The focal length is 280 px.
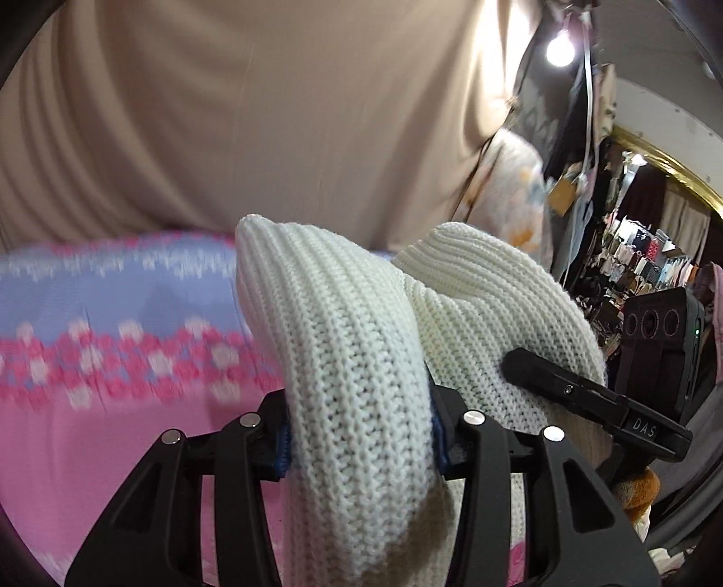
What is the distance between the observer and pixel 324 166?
1.666ft

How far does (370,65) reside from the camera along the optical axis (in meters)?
0.393

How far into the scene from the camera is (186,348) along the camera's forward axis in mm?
314

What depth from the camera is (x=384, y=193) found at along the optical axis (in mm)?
631

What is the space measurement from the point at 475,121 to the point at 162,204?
814mm

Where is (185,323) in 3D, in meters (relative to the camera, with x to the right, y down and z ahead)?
(-0.250, 0.040, 0.344)

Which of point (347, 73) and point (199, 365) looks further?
point (347, 73)

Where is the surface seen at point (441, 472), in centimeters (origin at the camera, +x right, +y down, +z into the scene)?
(2.5, 5.3, 6.9)

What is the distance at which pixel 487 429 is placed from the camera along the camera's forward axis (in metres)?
0.074

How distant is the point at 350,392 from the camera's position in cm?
8.4

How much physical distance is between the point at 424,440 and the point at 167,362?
0.334 m

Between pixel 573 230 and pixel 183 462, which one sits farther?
pixel 573 230

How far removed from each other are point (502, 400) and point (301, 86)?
0.507 m

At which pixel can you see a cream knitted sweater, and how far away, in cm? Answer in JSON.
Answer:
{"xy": [353, 361], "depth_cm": 9.0}

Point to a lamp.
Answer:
(561, 52)

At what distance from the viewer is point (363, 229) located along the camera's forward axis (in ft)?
2.217

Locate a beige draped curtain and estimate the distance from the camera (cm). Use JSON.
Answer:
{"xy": [271, 113], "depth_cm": 37.7}

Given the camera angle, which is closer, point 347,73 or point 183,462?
point 183,462

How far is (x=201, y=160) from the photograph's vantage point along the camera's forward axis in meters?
0.379

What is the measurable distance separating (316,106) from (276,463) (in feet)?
1.704
